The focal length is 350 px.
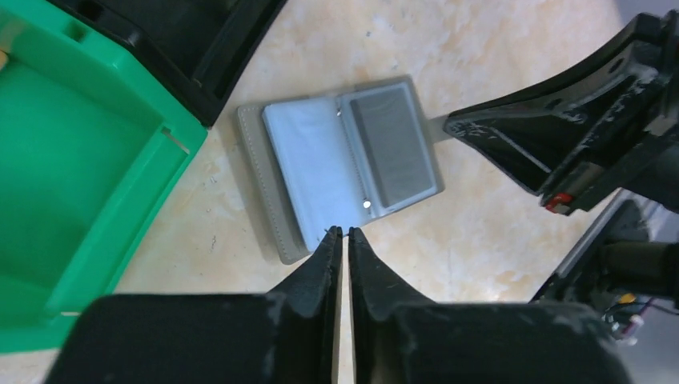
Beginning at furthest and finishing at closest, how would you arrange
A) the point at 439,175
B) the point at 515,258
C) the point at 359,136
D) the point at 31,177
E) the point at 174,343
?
the point at 515,258 → the point at 439,175 → the point at 359,136 → the point at 31,177 → the point at 174,343

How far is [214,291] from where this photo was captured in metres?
0.216

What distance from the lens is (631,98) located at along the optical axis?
156 millimetres

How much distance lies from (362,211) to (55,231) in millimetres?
179

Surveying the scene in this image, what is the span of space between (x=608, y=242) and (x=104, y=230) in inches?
19.75

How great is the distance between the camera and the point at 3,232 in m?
0.171

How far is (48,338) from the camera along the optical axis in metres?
0.141

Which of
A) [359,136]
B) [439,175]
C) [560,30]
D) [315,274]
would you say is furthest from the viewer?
[560,30]

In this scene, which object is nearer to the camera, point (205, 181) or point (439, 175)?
point (205, 181)

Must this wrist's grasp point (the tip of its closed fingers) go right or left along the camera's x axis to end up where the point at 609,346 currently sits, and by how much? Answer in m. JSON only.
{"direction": "right", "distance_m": 0.024}

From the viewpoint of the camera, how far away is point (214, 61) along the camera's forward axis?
0.586ft

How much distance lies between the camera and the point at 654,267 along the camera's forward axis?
35.6cm

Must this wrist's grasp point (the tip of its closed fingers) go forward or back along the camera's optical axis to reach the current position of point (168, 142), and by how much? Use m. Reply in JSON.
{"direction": "forward", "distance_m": 0.020}

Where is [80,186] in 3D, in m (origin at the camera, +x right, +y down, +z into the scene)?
(-0.144, -0.003, 0.186)

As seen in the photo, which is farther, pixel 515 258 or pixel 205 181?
pixel 515 258

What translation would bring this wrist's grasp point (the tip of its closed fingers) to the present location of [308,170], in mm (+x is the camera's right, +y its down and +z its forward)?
(-24, -34, 78)

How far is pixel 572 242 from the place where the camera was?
1.301 ft

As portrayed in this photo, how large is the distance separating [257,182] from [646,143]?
0.691 ft

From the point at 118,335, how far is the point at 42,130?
0.208m

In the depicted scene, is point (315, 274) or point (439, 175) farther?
point (439, 175)

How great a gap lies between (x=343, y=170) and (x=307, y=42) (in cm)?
9.9

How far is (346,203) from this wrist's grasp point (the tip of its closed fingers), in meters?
0.094

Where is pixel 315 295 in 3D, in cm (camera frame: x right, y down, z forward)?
(-0.7, 2.4, 7.8)

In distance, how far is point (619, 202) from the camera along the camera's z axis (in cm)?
43.9

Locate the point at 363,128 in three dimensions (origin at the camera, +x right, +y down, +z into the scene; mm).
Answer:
(13, -47, 259)

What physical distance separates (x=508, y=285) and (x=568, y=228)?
11.8cm

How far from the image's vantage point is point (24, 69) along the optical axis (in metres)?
0.177
